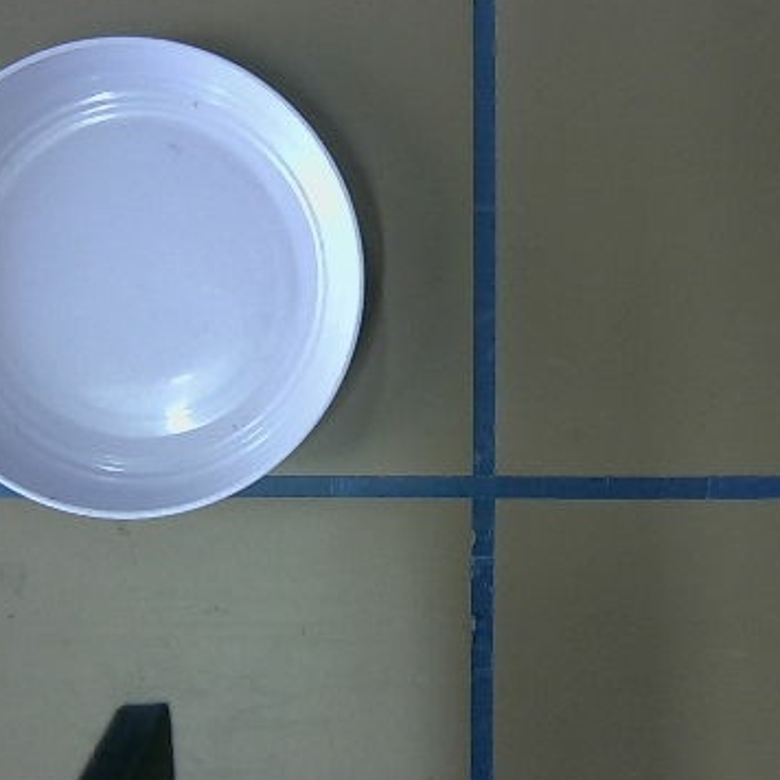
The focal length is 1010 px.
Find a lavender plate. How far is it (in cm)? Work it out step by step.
Pixel: (128, 277)
Edges: (125, 38), (125, 518)
Apparent span = 518 − 38 = 480 px
Physical span ≈ 20.0 cm
Distance = focal length × physical span ÷ apparent span = 1010 × 20.0 ÷ 480 = 42.1 cm
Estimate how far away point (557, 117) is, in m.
0.440
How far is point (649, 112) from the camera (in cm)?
44.0
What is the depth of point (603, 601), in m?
0.445
